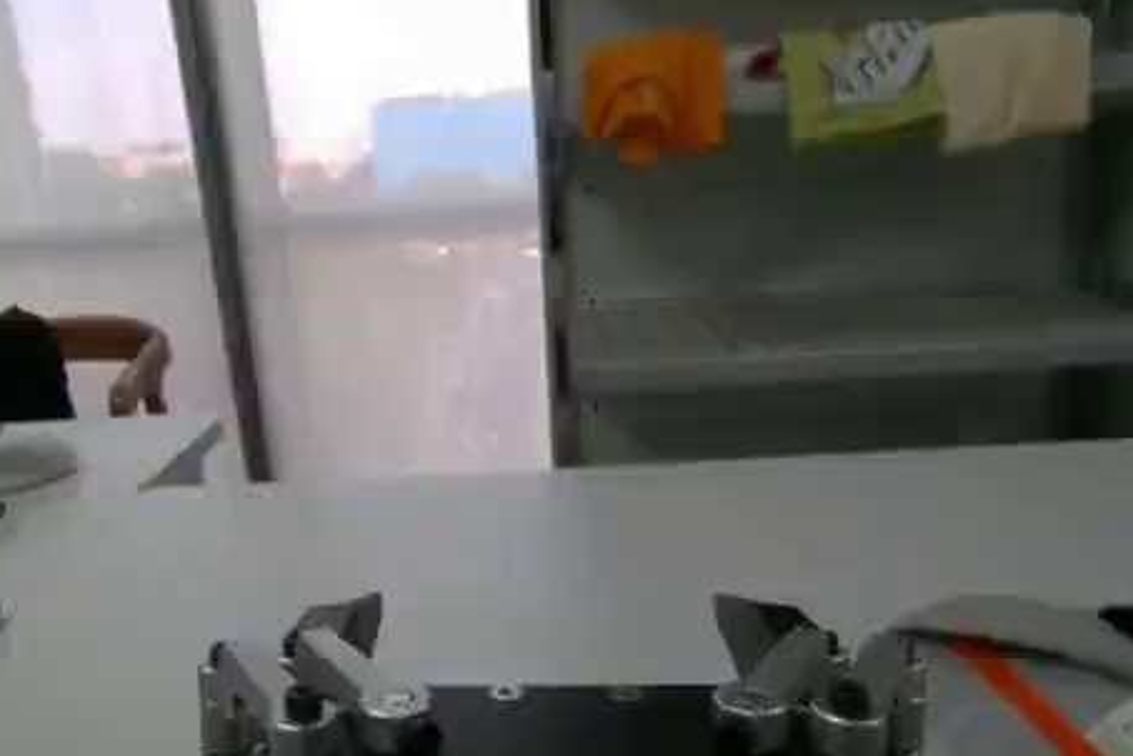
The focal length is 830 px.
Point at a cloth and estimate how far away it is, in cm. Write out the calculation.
Position in the image: (656, 76)
Edge pixels: (584, 98), (724, 98)
Span in the image = 724 − 584 = 140 px
Actual span ≈ 17.8 cm
Distance = focal length × actual span / span in the image = 830 × 17.8 / 140 = 105.5 cm
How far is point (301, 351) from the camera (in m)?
1.815
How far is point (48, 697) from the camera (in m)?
0.408
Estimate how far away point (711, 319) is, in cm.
134.9
